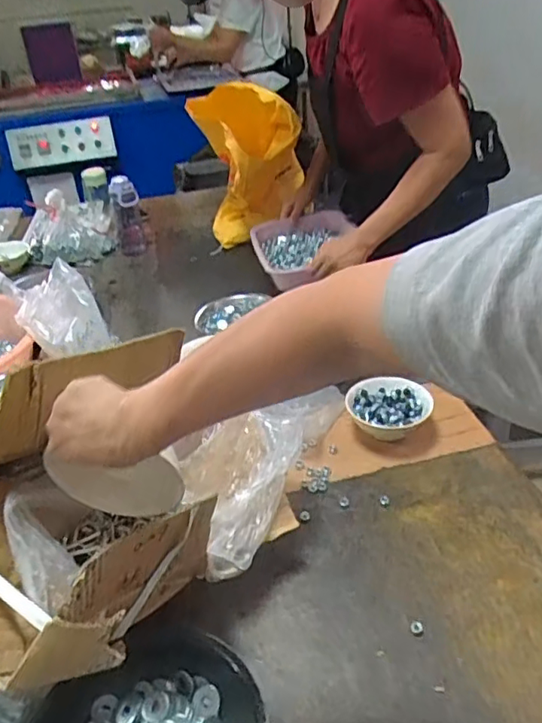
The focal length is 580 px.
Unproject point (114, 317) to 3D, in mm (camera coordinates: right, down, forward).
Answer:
(-330, -93, 1219)

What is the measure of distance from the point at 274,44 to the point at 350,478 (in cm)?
162.0

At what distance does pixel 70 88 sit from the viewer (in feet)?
6.287

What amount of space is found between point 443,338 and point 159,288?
113.5cm

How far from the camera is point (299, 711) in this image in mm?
585

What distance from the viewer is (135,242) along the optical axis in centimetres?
139.1

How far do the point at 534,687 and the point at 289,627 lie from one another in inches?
10.17

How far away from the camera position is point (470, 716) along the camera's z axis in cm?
56.7

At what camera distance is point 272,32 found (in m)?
1.825

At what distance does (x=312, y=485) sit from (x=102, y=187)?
952 mm

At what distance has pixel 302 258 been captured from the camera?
112.4 centimetres

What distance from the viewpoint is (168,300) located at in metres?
1.315

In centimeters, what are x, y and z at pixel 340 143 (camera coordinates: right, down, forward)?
(12.3, -38.6, 102.1)

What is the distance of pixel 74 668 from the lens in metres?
0.493

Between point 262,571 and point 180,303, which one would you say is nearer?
point 262,571

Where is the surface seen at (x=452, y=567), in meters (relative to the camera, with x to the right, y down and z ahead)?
(0.222, 0.252, 0.706)

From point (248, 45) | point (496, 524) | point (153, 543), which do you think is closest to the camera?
point (153, 543)

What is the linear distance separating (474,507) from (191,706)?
42.8 cm

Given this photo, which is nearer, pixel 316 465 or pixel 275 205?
pixel 316 465

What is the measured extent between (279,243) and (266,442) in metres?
0.555

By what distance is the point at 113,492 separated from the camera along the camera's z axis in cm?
60.4

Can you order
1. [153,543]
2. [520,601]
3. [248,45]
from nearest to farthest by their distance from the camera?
[153,543] < [520,601] < [248,45]

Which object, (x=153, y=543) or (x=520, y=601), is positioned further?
(x=520, y=601)
